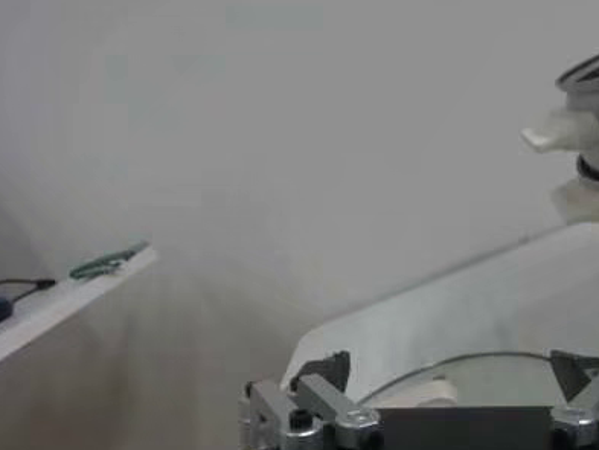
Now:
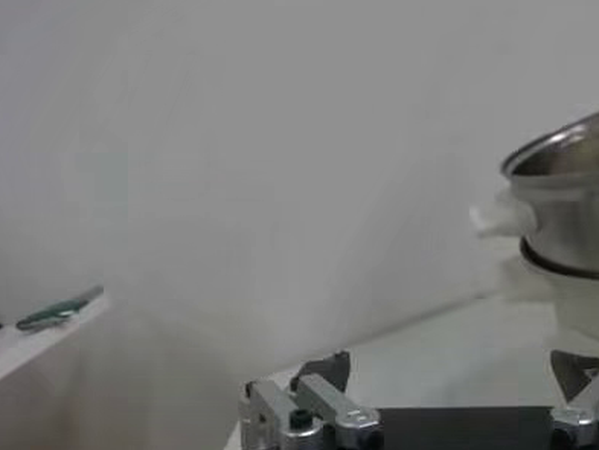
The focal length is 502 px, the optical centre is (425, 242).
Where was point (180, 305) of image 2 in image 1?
[223, 260]
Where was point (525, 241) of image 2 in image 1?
[583, 161]
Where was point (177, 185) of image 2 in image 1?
[214, 137]
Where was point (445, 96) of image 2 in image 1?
[484, 31]
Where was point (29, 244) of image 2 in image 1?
[76, 203]
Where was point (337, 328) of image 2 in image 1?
[379, 279]
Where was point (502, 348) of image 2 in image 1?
[552, 288]
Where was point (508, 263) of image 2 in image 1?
[565, 187]
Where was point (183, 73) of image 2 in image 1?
[214, 20]
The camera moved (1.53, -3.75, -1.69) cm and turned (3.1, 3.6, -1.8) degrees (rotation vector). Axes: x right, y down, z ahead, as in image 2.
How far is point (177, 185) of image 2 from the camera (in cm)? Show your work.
In image 1: (214, 137)
Lens distortion: small
With the camera's turn undone = (214, 137) rotated by (-3.1, -3.6, 1.8) degrees = (181, 155)
Parallax in y = 155 − 185 = -30 px
Pixels from centre = 155 − 242 = -87 px
Depth = (focal length × move down − pixels from centre × move ahead) / parallax = (502 × (-3.75) − (-87) × (-1.69)) / (-30) = (-1882.5 − 147.03) / (-30) = -2029.53 / (-30) = 67.7 cm
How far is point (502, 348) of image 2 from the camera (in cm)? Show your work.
In image 1: (552, 288)
Lens distortion: small
With the camera's turn undone = (552, 288) rotated by (-3.1, -3.6, 1.8) degrees = (518, 318)
Parallax in y = 318 − 348 = -30 px
Pixels from centre = 318 − 242 = 76 px
Depth = (focal length × move down − pixels from centre × move ahead) / parallax = (502 × (-3.75) − 76 × (-1.69)) / (-30) = (-1882.5 − (-128.44)) / (-30) = -1754.06 / (-30) = 58.5 cm
